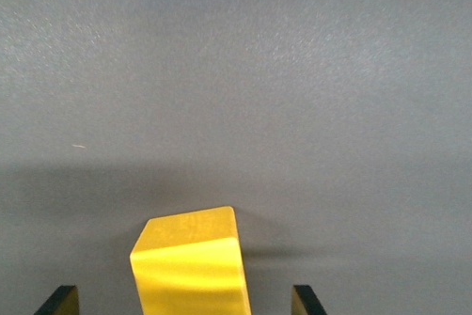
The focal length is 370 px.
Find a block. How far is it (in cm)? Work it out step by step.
Location: (185, 257)
Endpoints: (137, 287), (243, 269)
Span in pixels = √((243 − 137)² + (287 − 269)²) = 108 px
Real span ≈ 4.6 cm
Depth = focal length × real span / span in pixels = 370 × 4.6 / 108 = 15.8 cm
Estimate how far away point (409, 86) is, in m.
0.196
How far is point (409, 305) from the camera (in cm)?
21.7
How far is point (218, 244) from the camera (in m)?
0.154
